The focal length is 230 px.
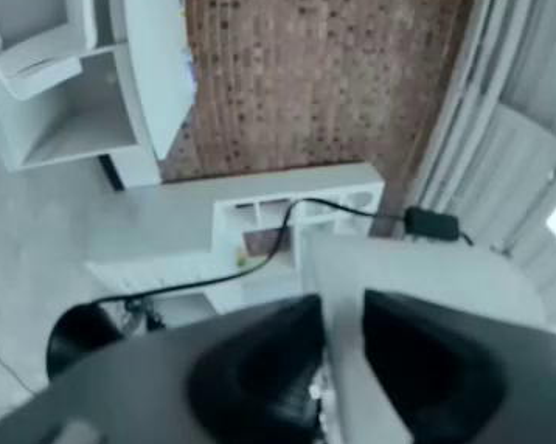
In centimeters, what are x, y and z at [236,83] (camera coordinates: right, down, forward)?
(-26.4, -76.1, 119.2)

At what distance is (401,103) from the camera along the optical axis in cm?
134.7

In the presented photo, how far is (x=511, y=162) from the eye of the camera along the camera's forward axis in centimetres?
114.5

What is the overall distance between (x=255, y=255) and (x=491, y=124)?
7.850ft

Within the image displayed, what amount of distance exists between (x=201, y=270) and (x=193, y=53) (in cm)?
115.1

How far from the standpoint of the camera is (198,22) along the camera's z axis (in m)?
0.929

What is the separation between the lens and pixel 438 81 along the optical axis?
122.0 cm

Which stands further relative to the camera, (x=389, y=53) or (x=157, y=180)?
(x=157, y=180)

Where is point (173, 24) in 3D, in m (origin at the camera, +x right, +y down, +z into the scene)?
(-0.448, -0.712, 0.699)

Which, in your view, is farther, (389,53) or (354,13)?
(389,53)

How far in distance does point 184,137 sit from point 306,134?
0.787 m

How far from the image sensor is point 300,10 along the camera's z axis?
908 millimetres

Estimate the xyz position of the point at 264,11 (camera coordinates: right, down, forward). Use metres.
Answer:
(-0.130, -1.037, 0.912)

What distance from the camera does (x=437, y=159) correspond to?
62.66 inches

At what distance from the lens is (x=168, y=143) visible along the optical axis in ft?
2.516

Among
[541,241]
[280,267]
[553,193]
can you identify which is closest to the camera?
[553,193]

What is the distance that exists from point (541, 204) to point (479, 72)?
1.052 m

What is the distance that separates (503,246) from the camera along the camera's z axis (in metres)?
1.117

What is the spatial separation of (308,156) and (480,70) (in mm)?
1348

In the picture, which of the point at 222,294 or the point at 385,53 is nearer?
the point at 385,53

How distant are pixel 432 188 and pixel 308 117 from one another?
4.114 feet

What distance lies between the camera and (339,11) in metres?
0.909

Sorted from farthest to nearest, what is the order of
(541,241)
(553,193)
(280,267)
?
(280,267) → (541,241) → (553,193)
